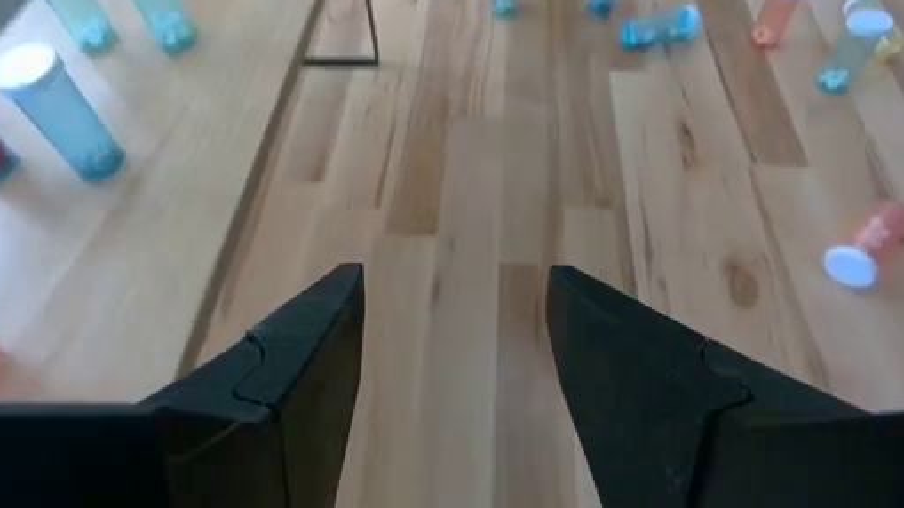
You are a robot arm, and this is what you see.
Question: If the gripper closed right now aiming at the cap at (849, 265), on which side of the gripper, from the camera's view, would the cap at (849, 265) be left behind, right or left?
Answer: Right.

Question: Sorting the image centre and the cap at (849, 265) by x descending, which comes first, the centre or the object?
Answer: The object.

